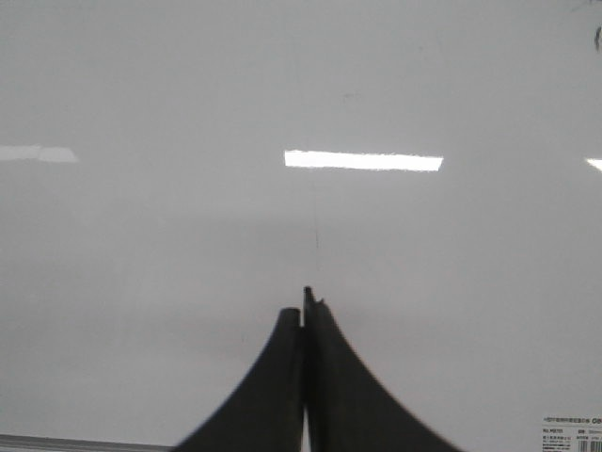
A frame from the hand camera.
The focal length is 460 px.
Align with the grey edge strip at pixel column 55, row 439: left or right?
left
With 30 centimetres more along my pointing direction, would I still be short of the grey edge strip at pixel column 55, row 439? True or false?
false
What depth would a depth sensor at the camera report for the small printed label at pixel column 570, row 433? Answer in cm.
29.4 centimetres
Teleop question: on the wrist feed, do I drive up or down to aim at the small printed label at pixel column 570, row 433?
down
Which way is the small printed label at pixel column 570, row 433, left or right of the gripper jaws?
right
